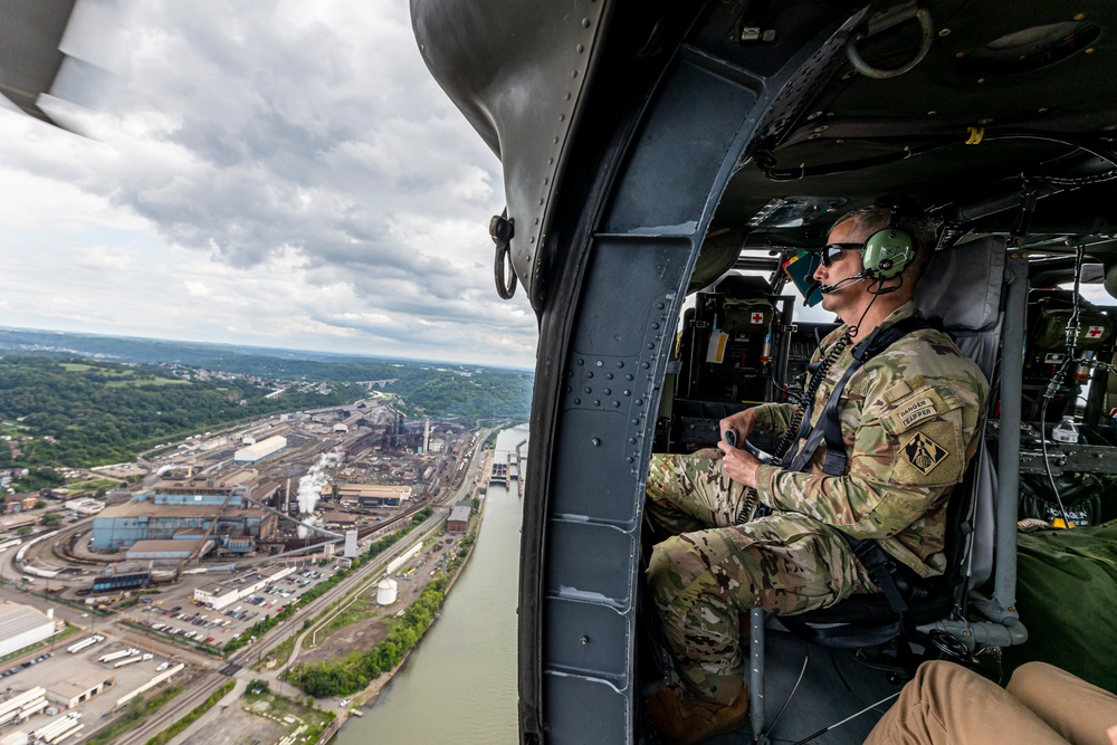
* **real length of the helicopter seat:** 48.3 inches
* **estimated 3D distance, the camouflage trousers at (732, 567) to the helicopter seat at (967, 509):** 22.8 inches
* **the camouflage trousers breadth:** 15.8 inches
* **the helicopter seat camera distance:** 45.8 inches
